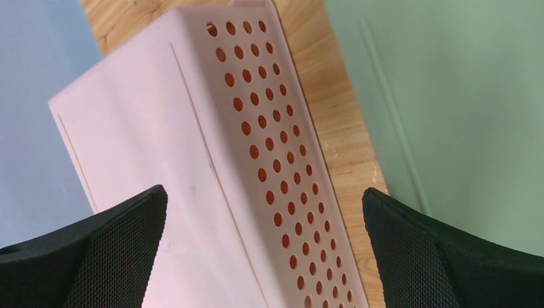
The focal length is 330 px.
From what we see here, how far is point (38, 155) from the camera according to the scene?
0.346 meters

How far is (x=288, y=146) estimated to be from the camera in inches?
8.70

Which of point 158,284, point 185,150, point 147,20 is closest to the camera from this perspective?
point 185,150

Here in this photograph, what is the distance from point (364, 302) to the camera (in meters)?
0.262

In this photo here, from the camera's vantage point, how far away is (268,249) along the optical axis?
19.3cm

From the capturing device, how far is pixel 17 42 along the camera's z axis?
34.6cm

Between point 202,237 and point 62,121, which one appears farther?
point 62,121

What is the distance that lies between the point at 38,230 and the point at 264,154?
0.287m

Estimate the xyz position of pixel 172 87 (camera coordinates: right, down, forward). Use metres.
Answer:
(-0.057, -0.038, 0.185)

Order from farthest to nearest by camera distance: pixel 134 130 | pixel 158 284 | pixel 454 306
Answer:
1. pixel 158 284
2. pixel 134 130
3. pixel 454 306

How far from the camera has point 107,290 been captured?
0.305ft

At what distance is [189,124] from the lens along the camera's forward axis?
0.186m

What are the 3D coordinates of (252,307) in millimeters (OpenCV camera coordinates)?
(-13, 98, 209)

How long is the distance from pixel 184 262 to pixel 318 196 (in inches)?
4.24

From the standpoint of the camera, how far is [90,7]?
1.116 ft

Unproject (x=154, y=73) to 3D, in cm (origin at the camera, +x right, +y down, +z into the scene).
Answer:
(-6.9, -4.7, 19.0)

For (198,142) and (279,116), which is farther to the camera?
(279,116)

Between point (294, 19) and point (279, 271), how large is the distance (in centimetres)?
16.4

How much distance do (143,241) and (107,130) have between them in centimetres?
14.9

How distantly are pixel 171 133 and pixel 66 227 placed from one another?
4.43 inches

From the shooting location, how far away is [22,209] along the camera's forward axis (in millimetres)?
329

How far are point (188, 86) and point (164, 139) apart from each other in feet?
0.143

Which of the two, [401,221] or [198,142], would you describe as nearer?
[401,221]
